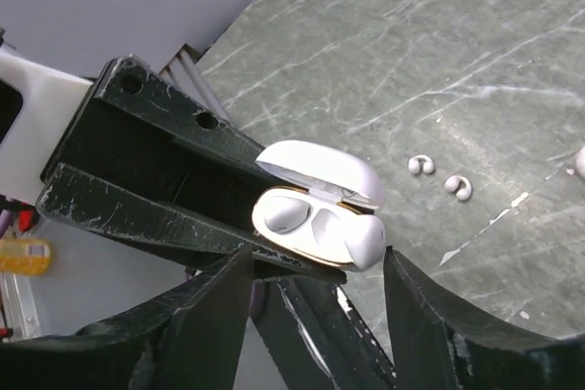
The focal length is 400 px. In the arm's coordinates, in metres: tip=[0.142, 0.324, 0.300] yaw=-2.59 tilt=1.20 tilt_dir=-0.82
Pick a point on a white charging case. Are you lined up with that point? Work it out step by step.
White charging case: at (330, 179)
Going straight down, the gripper lands at: (319, 257)
Error right in the picture ≈ 0.013 m
Error up in the picture ≈ 0.024 m
Picture right, in the arm's axes = (cos(yaw), sin(yaw)) = (cos(-2.59), sin(-2.59)) = (-0.852, -0.524)
Picture up, in the arm's axes = (-sin(yaw), cos(yaw)) = (0.524, -0.852)
Move = error right · picture right + error up · picture up = 0.013 · (-0.852, -0.524) + 0.024 · (0.524, -0.852) = (0.002, -0.027) m
Target = tip + move = (0.142, 0.324) + (0.002, -0.027) = (0.144, 0.297) m
Length of the move = √(0.002² + (-0.027)²) = 0.027 m
Lined up (within 0.02 m)? 0.027 ≥ 0.02, so no
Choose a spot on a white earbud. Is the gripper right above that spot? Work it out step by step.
White earbud: at (455, 180)
Going straight down, the gripper lands at: (319, 257)
Error right in the picture ≈ 0.005 m
Error up in the picture ≈ 0.117 m
Picture right, in the arm's axes = (cos(yaw), sin(yaw)) = (cos(-2.59), sin(-2.59)) = (-0.852, -0.524)
Picture up, in the arm's axes = (-sin(yaw), cos(yaw)) = (0.524, -0.852)
Move = error right · picture right + error up · picture up = 0.005 · (-0.852, -0.524) + 0.117 · (0.524, -0.852) = (0.057, -0.102) m
Target = tip + move = (0.142, 0.324) + (0.057, -0.102) = (0.199, 0.222) m
Length of the move = √(0.057² + (-0.102)²) = 0.117 m
Lined up (within 0.02 m)? 0.117 ≥ 0.02, so no
